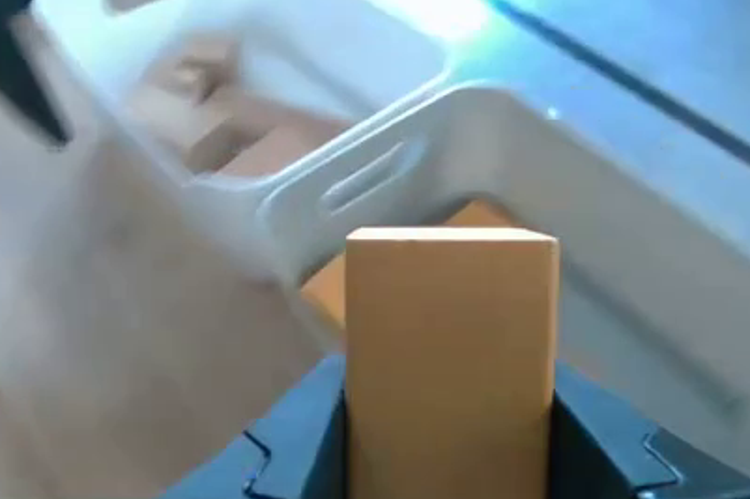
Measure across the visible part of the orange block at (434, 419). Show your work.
Physical span ≈ 2.8 cm
Edge pixels: (348, 419), (548, 419)
Span in the image = 548 - 348 = 200 px
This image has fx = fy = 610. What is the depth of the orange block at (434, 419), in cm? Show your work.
Depth = focal length * physical span / span in the image = 610 * 2.8 / 200 = 8.5 cm
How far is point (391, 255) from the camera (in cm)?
8.3
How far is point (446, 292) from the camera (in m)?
0.083
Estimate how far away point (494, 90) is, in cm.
27.5
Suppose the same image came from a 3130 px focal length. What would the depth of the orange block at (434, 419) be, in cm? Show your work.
Depth = focal length * physical span / span in the image = 3130 * 2.8 / 200 = 43.8 cm
